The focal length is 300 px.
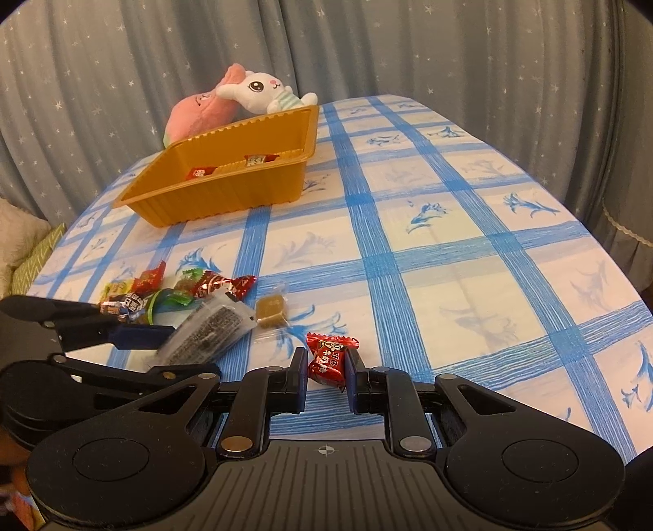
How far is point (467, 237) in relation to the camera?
0.826 feet

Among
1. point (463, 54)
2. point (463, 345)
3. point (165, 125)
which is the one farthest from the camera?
point (165, 125)

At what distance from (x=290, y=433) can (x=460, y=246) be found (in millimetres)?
200

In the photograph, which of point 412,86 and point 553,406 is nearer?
point 553,406

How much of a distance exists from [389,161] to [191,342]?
331mm

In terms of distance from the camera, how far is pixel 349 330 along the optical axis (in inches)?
8.18

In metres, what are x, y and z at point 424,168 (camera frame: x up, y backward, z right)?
(0.145, -0.357, 0.125)

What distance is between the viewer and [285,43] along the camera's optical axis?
2.037 feet

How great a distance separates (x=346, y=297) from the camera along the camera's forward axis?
0.230 metres

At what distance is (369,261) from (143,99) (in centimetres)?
88.3

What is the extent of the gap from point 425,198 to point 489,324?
16.9 centimetres

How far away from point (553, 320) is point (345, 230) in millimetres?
201

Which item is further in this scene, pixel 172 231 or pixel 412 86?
pixel 412 86

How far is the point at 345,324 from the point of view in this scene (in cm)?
21.2

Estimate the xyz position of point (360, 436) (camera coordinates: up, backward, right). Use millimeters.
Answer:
(-85, -153, 19)

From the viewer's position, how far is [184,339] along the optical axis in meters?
0.195

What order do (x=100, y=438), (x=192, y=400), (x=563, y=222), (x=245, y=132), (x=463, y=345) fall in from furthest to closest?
(x=245, y=132) → (x=563, y=222) → (x=463, y=345) → (x=192, y=400) → (x=100, y=438)

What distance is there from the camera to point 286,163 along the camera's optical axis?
0.941ft

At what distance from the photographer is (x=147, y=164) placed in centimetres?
68.1

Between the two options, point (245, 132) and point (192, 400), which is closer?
point (192, 400)

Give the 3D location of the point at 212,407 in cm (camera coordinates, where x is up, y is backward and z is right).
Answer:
(-3.6, -7.9, -3.3)

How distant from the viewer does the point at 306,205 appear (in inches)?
13.33

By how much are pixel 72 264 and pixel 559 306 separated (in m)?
0.626
